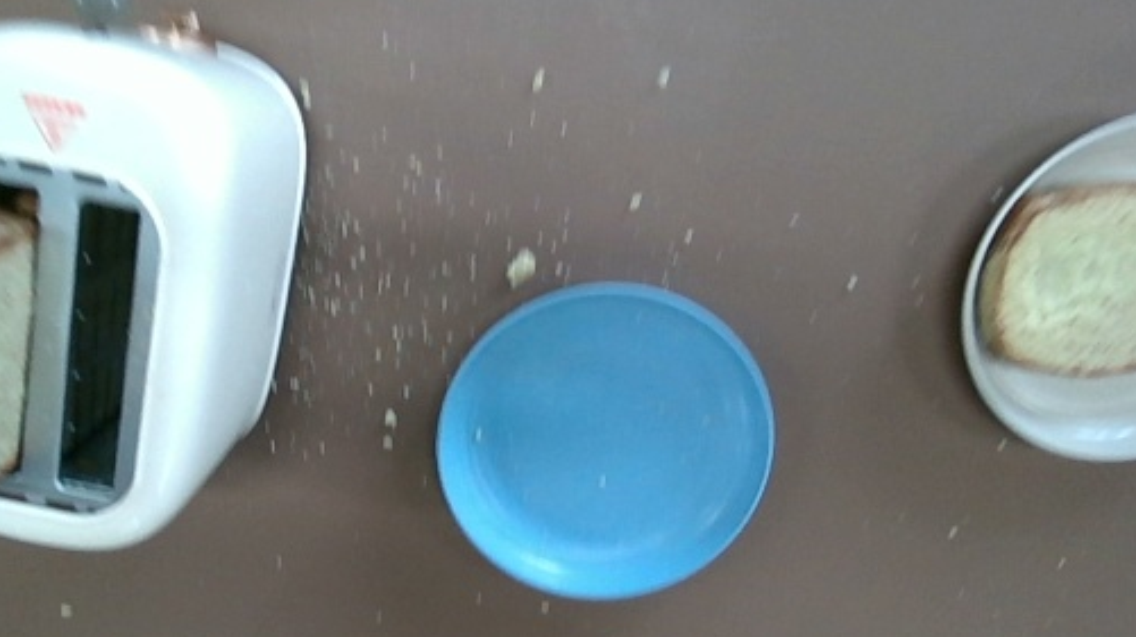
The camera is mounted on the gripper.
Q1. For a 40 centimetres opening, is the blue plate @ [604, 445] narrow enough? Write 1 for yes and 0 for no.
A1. 1

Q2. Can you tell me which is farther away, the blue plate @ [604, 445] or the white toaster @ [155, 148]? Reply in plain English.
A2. Probably the blue plate.

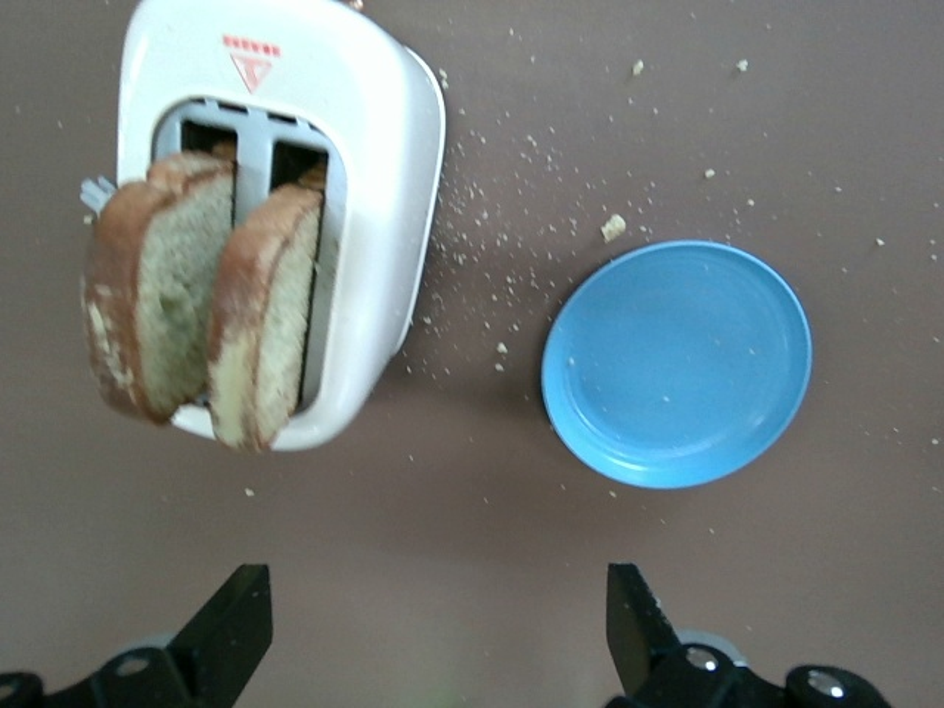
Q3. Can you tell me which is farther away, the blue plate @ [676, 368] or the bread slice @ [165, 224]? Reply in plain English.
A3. Probably the blue plate.

